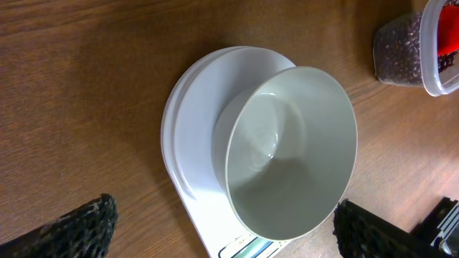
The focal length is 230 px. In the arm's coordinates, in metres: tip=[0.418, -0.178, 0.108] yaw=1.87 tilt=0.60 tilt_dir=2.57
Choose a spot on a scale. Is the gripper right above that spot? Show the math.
Scale: pixel (234, 68)
Spot straight below the gripper: (174, 166)
Error right in the picture: about 0.045 m
Error up in the picture: about 0.073 m
Picture right, in the arm's axes = (cos(yaw), sin(yaw)) = (cos(1.87), sin(1.87)) = (-0.295, 0.956)
Picture up, in the arm's axes = (-sin(yaw), cos(yaw)) = (-0.956, -0.295)
Move = error right * picture right + error up * picture up = 0.045 * (-0.295, 0.956) + 0.073 * (-0.956, -0.295) = (-0.083, 0.021) m
Target = tip + move = (0.418, -0.178) + (-0.083, 0.021) = (0.335, -0.157) m
Distance to move = sqrt((-0.083)^2 + 0.021^2) = 0.086 m
Lined up (within 0.02 m)? 0.086 >= 0.02, so no
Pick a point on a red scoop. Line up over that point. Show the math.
Red scoop: pixel (447, 49)
Spot straight below the gripper: (174, 166)
Error right in the picture: about 0.359 m
Error up in the picture: about 0.125 m
Picture right, in the arm's axes = (cos(yaw), sin(yaw)) = (cos(1.87), sin(1.87)) = (-0.295, 0.956)
Picture up, in the arm's axes = (-sin(yaw), cos(yaw)) = (-0.956, -0.295)
Move = error right * picture right + error up * picture up = 0.359 * (-0.295, 0.956) + 0.125 * (-0.956, -0.295) = (-0.225, 0.306) m
Target = tip + move = (0.418, -0.178) + (-0.225, 0.306) = (0.193, 0.128) m
Distance to move = sqrt((-0.225)^2 + 0.306^2) = 0.380 m
Lined up before moving (within 0.02 m)? 0.380 >= 0.02, so no
